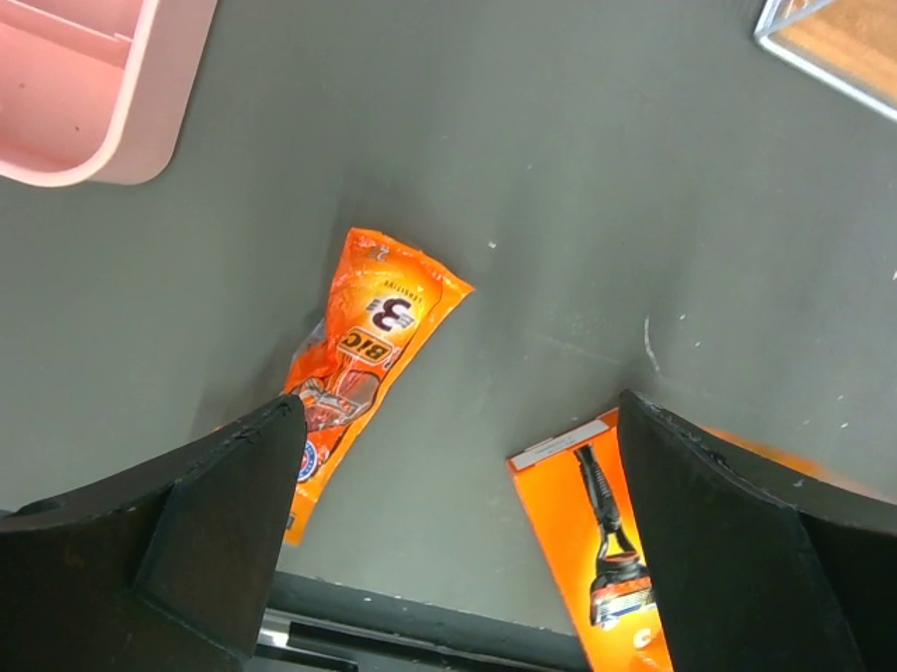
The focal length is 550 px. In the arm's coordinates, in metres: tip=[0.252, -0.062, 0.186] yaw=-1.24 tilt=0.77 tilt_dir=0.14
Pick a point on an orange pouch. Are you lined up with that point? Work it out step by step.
Orange pouch: at (394, 294)
Going straight down, the gripper lands at: (411, 341)
Gap right in the image ≈ -0.009 m
Gap up in the image ≈ 0.025 m
Image right, in the arm's axes = (cos(yaw), sin(yaw)) = (cos(-1.24), sin(-1.24)) = (0.325, -0.946)
Image up, in the arm's axes = (-sin(yaw), cos(yaw)) = (0.946, 0.325)
Move = gap right · image right + gap up · image up = -0.009 · (0.325, -0.946) + 0.025 · (0.946, 0.325) = (0.021, 0.017) m
Goal = tip + move = (0.252, -0.062) + (0.021, 0.017) = (0.273, -0.045) m
Length of the move = √(0.021² + 0.017²) = 0.027 m
Lined up (within 0.02 m)? 0.027 ≥ 0.02, so no
